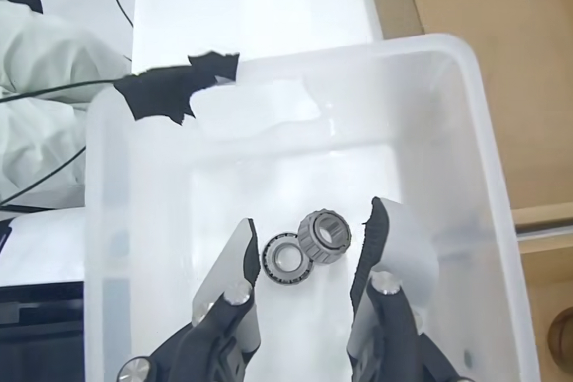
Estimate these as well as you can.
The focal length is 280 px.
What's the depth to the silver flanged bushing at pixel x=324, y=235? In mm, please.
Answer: 191 mm
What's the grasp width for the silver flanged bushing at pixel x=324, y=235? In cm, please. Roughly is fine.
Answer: 3 cm
